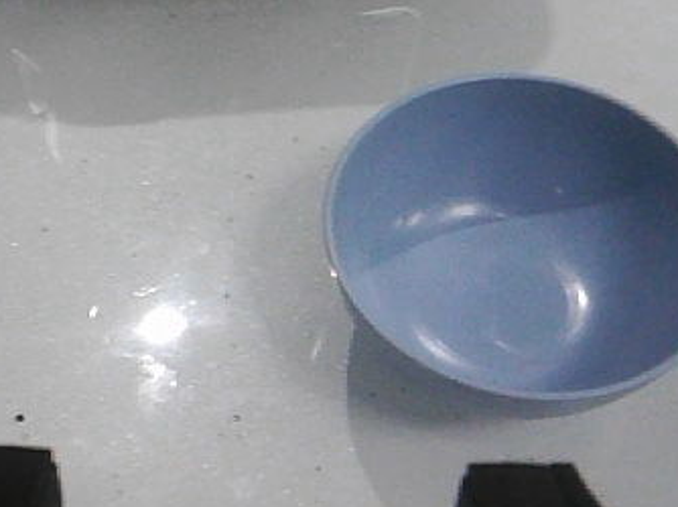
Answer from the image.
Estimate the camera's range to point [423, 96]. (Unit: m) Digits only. 0.371
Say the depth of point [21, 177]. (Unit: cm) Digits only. 41.0
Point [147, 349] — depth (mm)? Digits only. 367
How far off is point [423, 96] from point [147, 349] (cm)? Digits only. 13.9
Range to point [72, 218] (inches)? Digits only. 15.7
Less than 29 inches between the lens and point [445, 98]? yes
